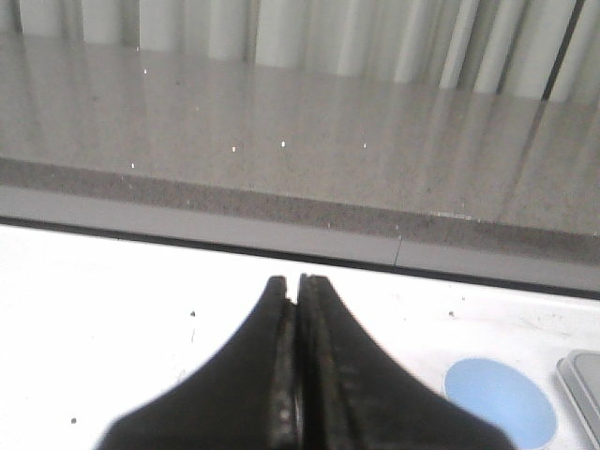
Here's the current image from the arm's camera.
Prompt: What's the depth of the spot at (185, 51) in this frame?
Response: around 1.142 meters

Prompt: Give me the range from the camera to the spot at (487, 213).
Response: around 0.539 meters

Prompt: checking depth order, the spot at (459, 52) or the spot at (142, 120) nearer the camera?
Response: the spot at (142, 120)

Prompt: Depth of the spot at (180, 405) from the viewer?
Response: around 0.063 meters

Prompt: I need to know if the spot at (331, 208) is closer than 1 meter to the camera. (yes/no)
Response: yes

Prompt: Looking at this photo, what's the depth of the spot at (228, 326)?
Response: around 0.466 meters

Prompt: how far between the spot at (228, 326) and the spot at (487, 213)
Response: around 0.321 meters

